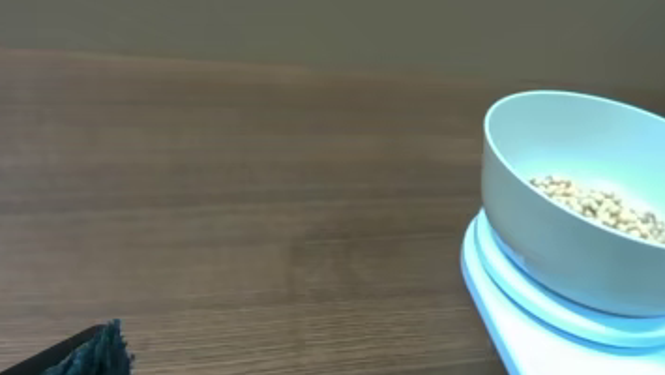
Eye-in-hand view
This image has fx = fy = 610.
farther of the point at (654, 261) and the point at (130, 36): The point at (130, 36)
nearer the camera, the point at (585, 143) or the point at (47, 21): The point at (585, 143)
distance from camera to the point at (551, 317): 311 millimetres
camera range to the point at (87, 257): 363 millimetres
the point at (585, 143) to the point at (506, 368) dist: 168 millimetres
